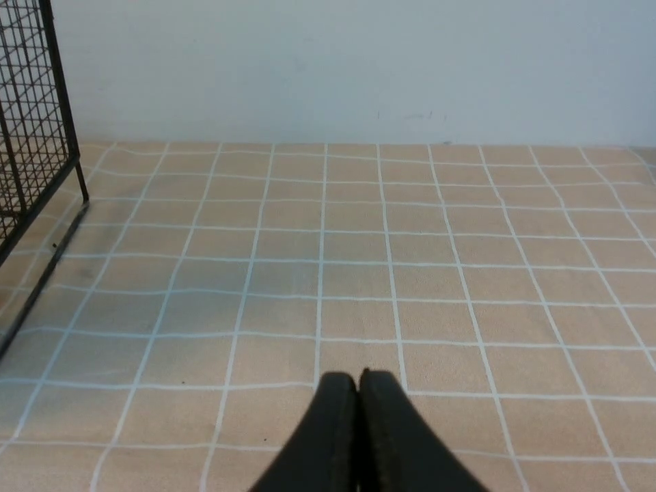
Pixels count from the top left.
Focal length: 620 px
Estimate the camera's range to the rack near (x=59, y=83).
Approximately 17 inches

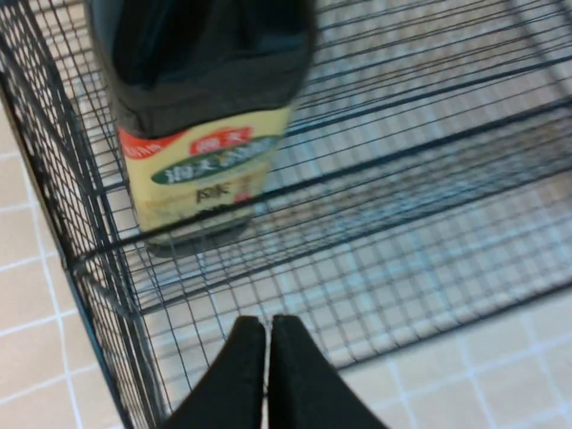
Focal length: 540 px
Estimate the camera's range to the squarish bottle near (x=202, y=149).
Approximately 7 inches

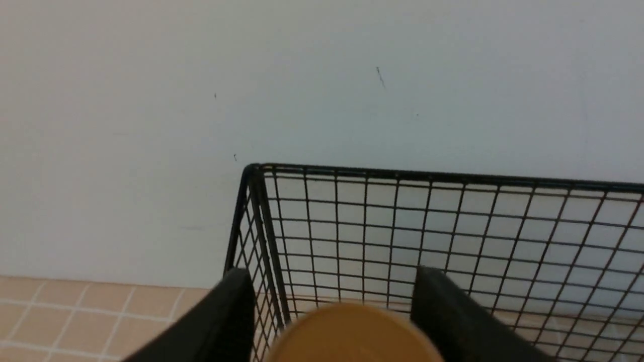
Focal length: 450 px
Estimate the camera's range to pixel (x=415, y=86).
Approximately 10 inches

